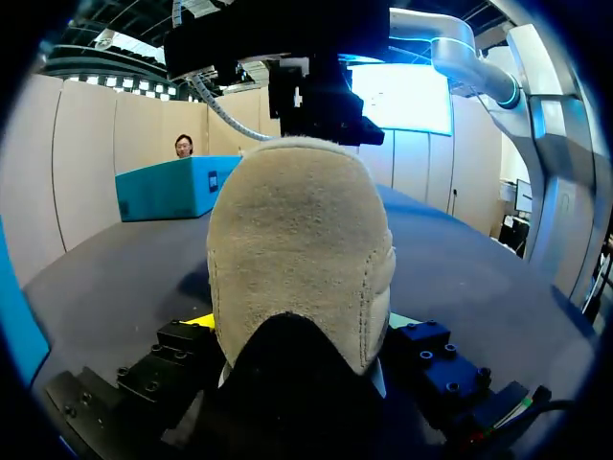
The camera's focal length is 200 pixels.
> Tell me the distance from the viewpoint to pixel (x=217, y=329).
Approximately 3 in
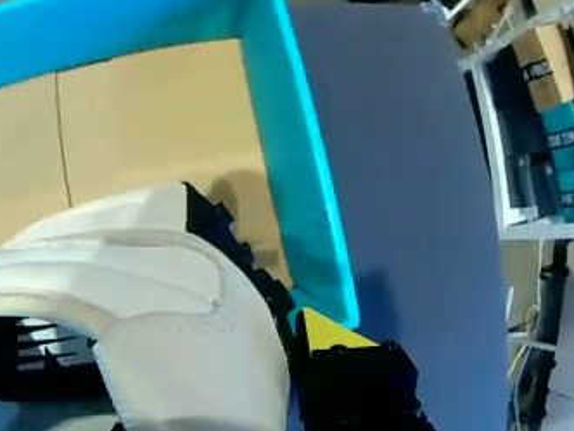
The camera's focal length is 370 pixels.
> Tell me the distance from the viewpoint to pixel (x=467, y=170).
Approximately 18 in
